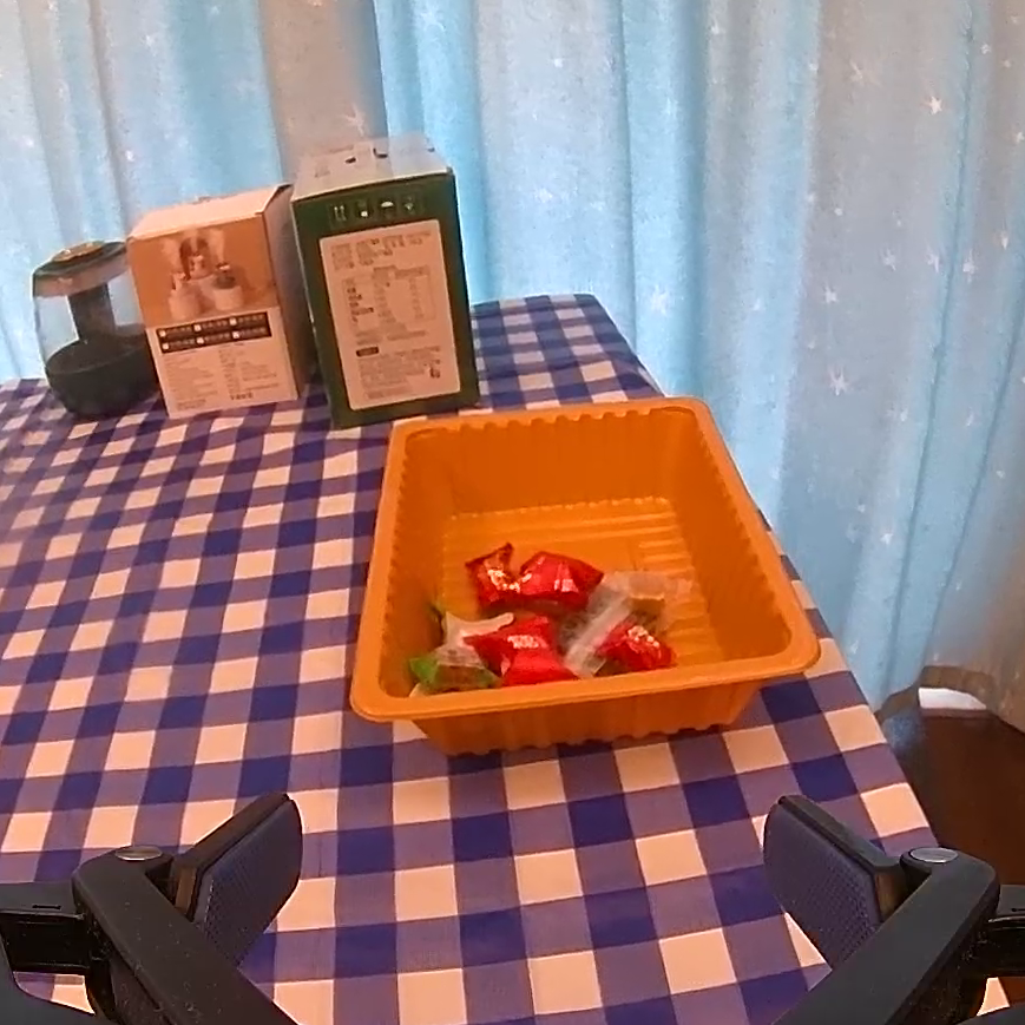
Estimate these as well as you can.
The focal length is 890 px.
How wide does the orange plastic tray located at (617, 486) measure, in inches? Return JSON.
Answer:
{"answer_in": 8.5}
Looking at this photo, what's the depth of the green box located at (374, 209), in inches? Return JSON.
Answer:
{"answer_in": 24.4}
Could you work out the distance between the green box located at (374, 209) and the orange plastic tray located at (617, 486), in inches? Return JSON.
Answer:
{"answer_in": 11.1}
